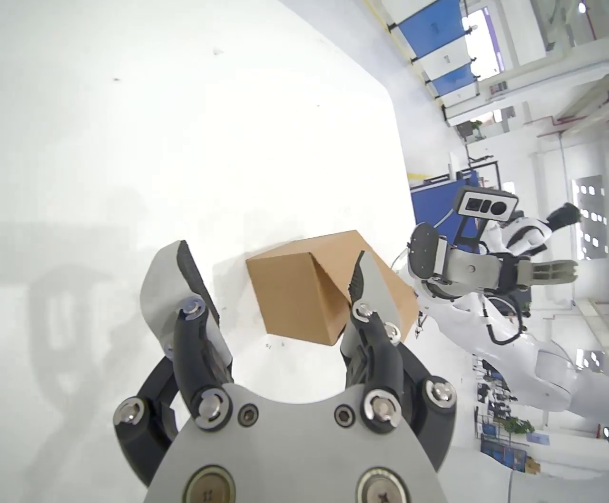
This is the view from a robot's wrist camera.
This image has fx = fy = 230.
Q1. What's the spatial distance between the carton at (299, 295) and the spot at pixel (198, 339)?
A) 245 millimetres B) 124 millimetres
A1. B

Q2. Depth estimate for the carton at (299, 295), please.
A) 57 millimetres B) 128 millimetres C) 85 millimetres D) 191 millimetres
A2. D

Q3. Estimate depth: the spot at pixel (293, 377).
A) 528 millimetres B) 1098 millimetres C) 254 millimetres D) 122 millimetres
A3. C

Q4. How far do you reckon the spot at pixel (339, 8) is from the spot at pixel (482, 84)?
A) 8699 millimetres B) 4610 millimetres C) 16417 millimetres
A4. B

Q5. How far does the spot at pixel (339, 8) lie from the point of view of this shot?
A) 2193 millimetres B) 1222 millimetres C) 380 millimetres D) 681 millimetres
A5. A

